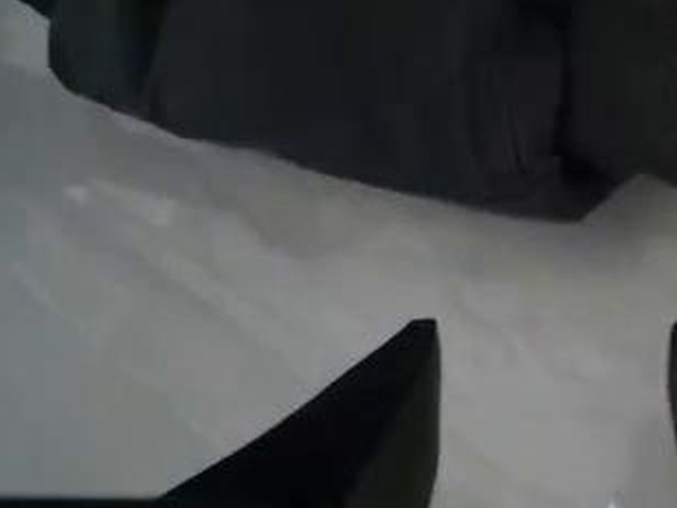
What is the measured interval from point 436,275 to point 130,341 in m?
0.142

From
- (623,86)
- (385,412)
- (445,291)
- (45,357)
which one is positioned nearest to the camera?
(385,412)

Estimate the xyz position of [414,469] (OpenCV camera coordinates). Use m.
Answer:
(0.009, 0.024, 0.081)

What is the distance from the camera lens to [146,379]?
30.7cm

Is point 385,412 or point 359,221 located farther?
point 359,221

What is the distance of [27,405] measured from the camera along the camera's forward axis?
0.344 metres

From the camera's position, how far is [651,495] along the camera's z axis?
187mm

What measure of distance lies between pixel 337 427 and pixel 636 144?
0.407ft

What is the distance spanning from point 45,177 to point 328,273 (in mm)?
176

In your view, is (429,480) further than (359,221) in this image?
No

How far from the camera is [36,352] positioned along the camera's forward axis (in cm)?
34.9

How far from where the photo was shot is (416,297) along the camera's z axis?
24.2 cm

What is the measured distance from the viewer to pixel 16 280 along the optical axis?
1.205ft

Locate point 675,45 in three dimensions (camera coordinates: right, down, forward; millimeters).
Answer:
(79, -49, 154)

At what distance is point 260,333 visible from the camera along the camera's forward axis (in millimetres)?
277

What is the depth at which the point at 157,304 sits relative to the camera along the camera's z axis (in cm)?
31.2

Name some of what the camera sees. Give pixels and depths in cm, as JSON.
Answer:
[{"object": "shorts", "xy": [506, 42], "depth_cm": 17.2}]

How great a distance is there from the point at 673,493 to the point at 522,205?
3.52 inches
